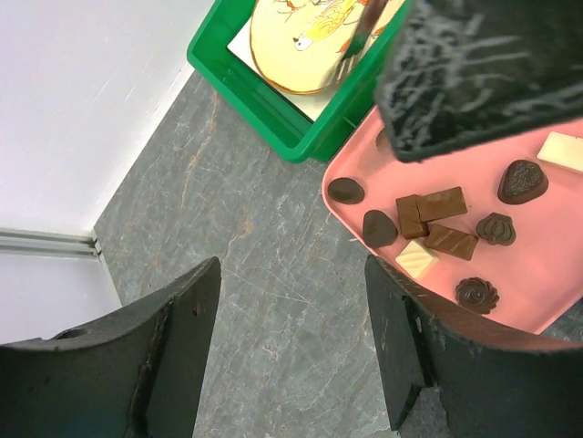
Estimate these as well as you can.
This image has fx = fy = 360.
the chocolate @ column 525, row 182 side-to-side offset from the gripper axis ... right: 6.6 inches
the bird plate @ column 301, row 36 side-to-side offset from the gripper axis ... right: 0.3 inches
the pink tray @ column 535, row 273 side-to-side offset from the gripper axis ... right: 6.9 inches
jaw tips to the pink tray forward along the approach axis ... 2.1 inches
the chocolate @ column 525, row 182 axial distance ahead of gripper ... 4.1 inches
fingertips to the bird plate along approach axis ... 12.7 inches
